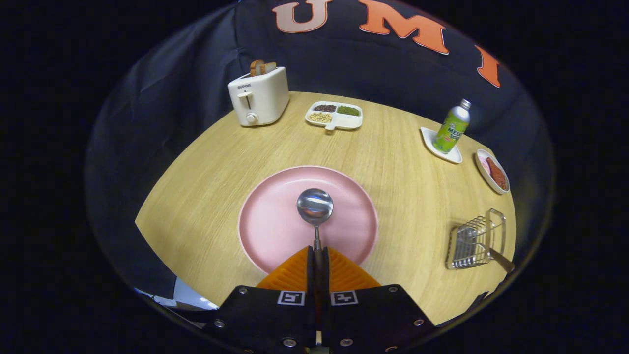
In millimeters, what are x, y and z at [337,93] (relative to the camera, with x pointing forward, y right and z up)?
(614, 90, 469)

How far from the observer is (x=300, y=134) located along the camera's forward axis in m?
0.377

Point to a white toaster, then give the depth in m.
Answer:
(259, 96), 0.310 m

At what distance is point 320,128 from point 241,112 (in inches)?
8.55

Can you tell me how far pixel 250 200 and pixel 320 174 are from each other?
12.5 centimetres

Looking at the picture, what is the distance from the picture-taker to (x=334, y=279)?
8.8cm

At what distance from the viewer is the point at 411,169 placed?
312 mm

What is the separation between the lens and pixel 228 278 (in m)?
0.166

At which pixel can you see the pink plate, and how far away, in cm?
(268,223), 22.6 cm

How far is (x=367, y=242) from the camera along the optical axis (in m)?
0.203

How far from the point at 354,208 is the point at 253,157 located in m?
0.238

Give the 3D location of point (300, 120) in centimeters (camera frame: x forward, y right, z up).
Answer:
(42.3, -4.9, 20.7)

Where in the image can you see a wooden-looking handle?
(501, 259)

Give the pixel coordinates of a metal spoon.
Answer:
(314, 206)

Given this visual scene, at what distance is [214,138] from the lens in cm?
37.2

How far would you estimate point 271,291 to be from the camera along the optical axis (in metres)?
0.065

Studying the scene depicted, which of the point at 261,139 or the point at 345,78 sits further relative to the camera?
the point at 345,78

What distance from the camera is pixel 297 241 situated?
0.698 ft

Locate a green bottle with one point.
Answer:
[452,131]

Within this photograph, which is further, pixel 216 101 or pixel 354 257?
pixel 216 101

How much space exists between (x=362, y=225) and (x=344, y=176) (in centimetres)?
9.4

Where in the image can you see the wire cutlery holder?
(473,241)

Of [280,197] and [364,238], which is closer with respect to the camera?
[364,238]
